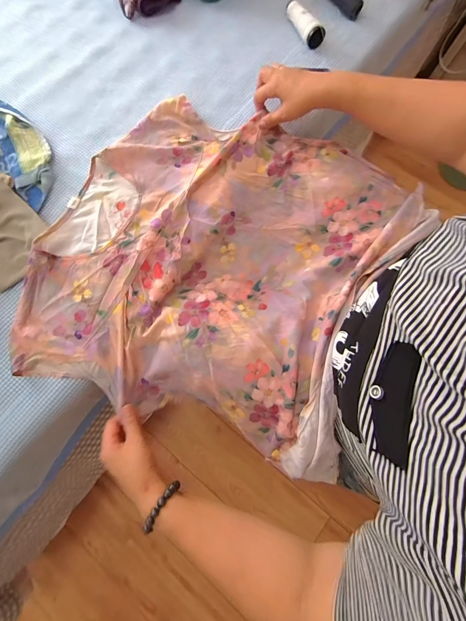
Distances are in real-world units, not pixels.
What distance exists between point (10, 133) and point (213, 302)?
0.457m

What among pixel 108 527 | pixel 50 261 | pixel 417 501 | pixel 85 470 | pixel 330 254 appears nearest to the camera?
pixel 417 501

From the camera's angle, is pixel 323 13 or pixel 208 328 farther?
pixel 323 13

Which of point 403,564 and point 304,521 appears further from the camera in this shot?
point 304,521

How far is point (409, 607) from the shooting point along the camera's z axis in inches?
8.38

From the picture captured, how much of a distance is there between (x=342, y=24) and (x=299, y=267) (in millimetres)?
520

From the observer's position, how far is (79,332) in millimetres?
415

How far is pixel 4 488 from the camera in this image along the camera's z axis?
0.425m

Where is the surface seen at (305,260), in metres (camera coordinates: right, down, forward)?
(0.129, -0.092, 0.501)

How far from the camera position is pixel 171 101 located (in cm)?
46.8

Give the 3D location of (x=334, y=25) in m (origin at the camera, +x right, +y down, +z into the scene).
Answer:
(0.207, -0.586, 0.526)

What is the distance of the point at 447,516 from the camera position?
20.1cm

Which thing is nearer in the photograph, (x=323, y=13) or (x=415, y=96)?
(x=415, y=96)

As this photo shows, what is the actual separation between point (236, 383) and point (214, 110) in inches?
19.44

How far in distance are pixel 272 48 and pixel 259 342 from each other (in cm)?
59.3

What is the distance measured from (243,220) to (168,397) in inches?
12.67

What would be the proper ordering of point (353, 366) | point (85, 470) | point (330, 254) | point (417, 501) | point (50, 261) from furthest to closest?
point (85, 470)
point (330, 254)
point (50, 261)
point (353, 366)
point (417, 501)

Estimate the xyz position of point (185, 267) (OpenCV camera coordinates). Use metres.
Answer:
(-0.078, -0.073, 0.451)

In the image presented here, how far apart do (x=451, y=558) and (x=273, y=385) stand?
0.808 ft

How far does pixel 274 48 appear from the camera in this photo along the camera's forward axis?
1.731 ft

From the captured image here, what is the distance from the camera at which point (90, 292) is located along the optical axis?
426 mm

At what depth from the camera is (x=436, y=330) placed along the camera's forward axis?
0.816 ft

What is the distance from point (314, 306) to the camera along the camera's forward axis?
1.608 ft
